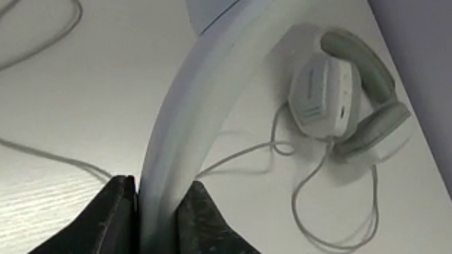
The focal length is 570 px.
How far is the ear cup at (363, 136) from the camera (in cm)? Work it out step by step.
Actual span ≈ 10.6 cm
Opposite edges: (337, 156), (404, 106)
Span in the image = √((404 - 337)² + (156 - 106)²) = 84 px
Distance from the camera = focal length × actual span / span in the image = 570 × 10.6 / 84 = 71.9 cm
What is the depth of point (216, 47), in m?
0.12
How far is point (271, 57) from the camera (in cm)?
77.7
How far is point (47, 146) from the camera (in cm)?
56.6
